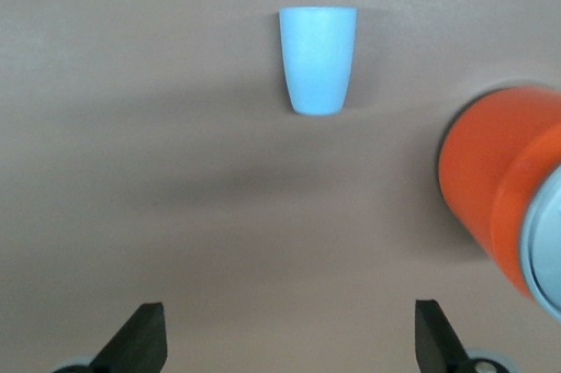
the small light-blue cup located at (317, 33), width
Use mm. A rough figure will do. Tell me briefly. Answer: 68 mm, roughly.
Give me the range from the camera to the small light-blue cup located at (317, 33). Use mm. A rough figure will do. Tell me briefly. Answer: About 395 mm from the camera.
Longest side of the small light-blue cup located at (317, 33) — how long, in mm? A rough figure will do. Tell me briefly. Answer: It's 106 mm long.
